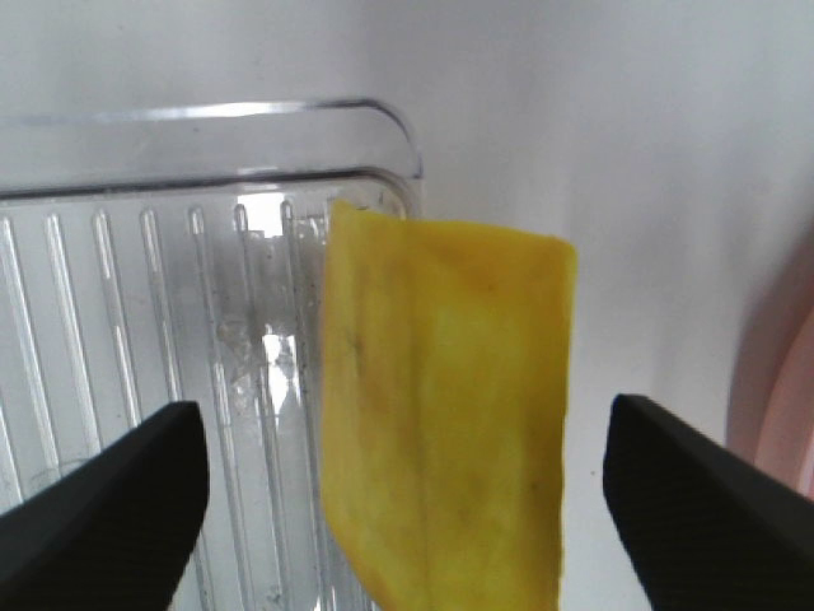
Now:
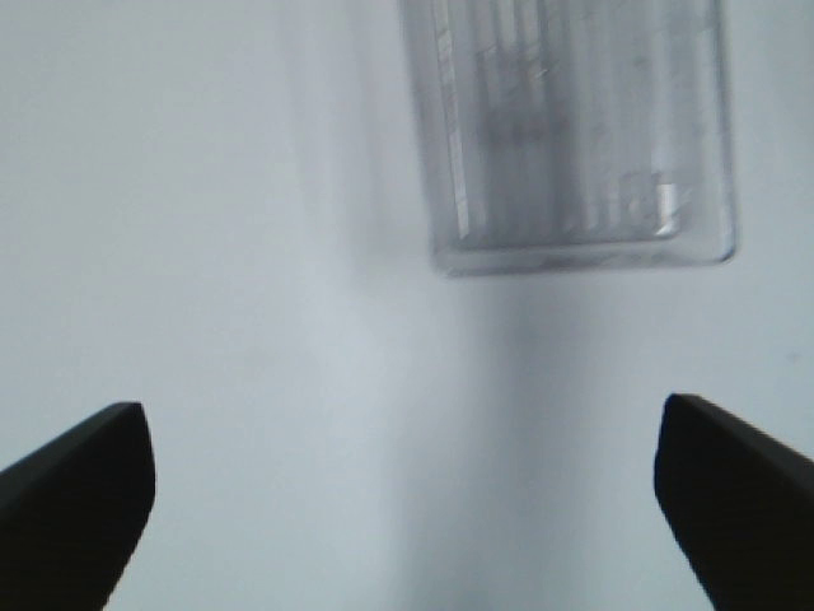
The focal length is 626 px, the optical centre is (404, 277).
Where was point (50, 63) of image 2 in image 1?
out of view
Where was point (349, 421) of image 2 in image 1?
out of view
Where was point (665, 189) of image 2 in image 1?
out of view
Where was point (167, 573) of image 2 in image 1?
out of view
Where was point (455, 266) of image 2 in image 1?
out of view
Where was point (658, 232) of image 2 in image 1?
out of view
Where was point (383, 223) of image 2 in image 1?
out of view
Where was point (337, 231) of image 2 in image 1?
out of view
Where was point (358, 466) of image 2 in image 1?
out of view
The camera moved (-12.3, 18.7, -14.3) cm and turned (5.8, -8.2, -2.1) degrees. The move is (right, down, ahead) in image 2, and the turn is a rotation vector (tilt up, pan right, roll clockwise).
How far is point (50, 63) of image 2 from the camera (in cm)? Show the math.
Match in image 1: out of view, so can't triangulate
Depth by eye ≈ 32.5 cm
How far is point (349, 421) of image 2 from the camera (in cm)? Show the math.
Match in image 1: out of view, so can't triangulate
Depth by eye ≈ 34.1 cm
